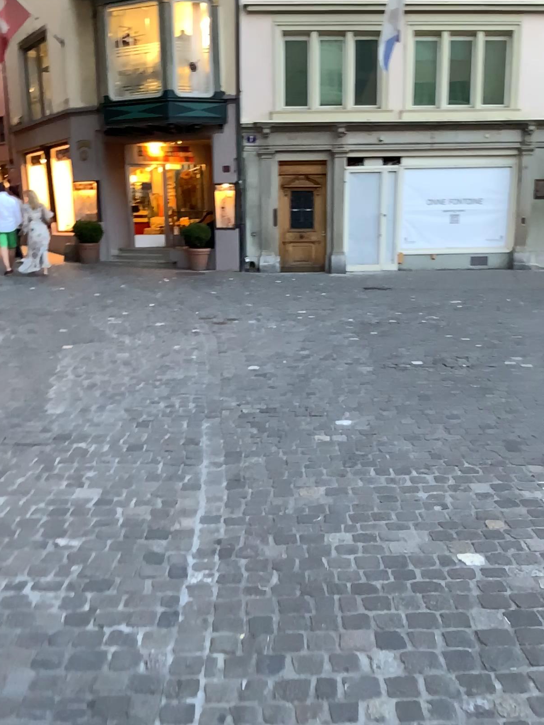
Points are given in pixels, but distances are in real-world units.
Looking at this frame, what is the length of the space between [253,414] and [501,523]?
1.94 m

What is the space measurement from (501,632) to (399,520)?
0.85 m

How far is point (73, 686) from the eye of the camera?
6.58 ft

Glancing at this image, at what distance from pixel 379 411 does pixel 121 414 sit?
1619 millimetres

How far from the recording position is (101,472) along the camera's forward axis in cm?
359

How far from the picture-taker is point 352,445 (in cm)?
397

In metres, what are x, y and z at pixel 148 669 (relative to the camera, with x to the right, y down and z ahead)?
(-0.36, 0.89, 2.08)

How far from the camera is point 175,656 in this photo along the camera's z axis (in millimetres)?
2137

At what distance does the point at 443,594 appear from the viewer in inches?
95.9

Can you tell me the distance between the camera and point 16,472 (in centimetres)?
356

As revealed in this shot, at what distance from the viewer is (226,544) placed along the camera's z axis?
2.86 meters

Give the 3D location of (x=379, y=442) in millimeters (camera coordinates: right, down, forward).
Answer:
(597, 445, 4018)

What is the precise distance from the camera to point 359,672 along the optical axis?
2036 millimetres

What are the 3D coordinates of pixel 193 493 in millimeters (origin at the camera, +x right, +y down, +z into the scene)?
(-369, 610, 3363)

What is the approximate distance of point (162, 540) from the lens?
289 centimetres
